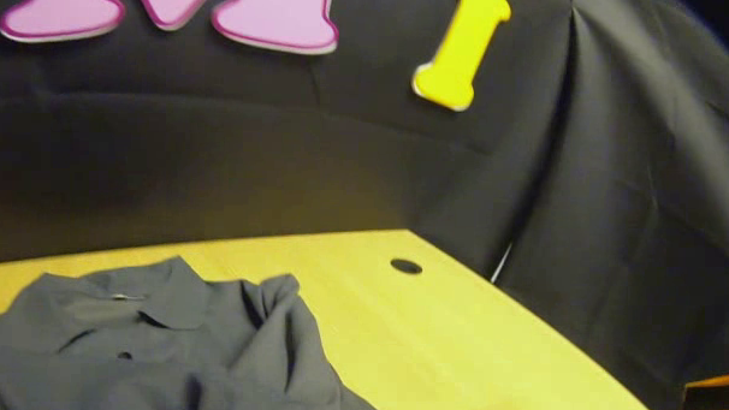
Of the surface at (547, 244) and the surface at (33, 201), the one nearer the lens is the surface at (33, 201).
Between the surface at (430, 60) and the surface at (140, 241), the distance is 52.1 cm.
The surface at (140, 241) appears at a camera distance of 45.6 cm.
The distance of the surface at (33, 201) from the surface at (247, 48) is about 32.3 cm.
